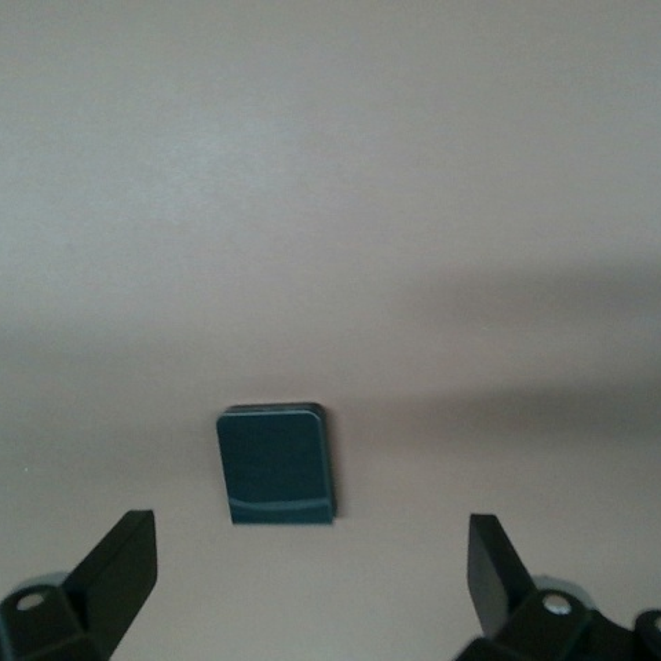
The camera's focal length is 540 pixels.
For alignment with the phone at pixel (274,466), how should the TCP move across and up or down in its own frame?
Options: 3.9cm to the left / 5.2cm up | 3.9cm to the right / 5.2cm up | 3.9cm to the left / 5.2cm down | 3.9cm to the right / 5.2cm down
3.9cm to the left / 5.2cm down
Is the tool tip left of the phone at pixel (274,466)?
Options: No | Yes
No
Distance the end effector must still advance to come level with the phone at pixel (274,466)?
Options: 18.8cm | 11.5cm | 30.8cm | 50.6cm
18.8cm
